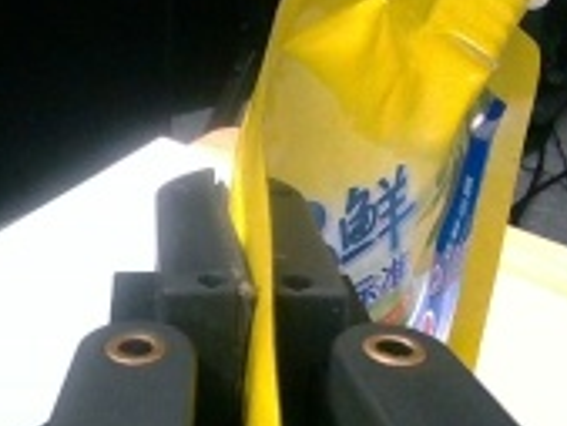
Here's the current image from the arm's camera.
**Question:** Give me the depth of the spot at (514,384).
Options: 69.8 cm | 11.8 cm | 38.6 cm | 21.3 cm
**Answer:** 38.6 cm

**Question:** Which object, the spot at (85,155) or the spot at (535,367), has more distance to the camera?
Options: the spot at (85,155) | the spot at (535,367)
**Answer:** the spot at (85,155)

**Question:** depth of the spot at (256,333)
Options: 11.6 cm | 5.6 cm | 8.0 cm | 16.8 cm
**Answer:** 8.0 cm

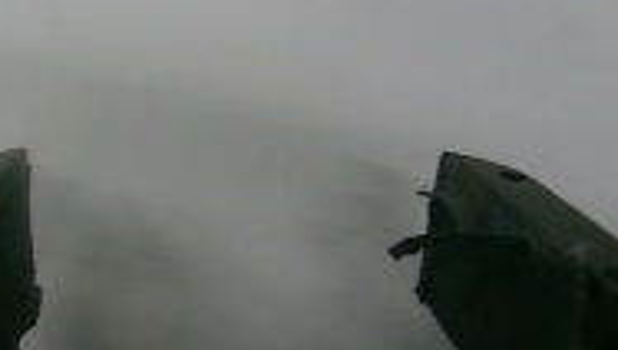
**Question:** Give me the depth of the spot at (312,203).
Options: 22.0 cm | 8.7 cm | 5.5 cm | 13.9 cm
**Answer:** 13.9 cm

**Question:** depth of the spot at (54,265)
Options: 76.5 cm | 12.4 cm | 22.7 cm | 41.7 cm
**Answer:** 12.4 cm

